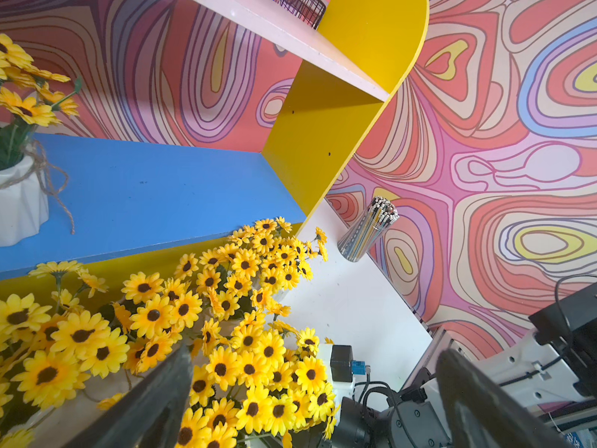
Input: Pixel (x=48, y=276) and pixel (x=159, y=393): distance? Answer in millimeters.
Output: 281 millimeters
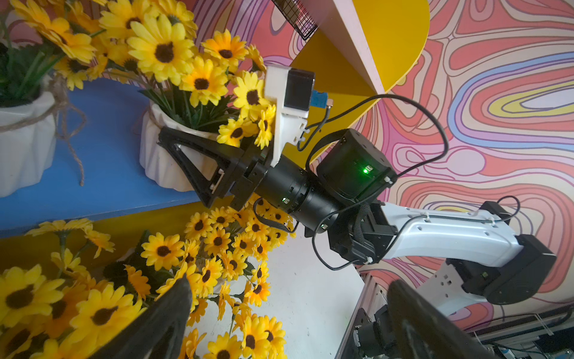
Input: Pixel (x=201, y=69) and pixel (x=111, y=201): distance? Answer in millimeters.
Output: 153 millimeters
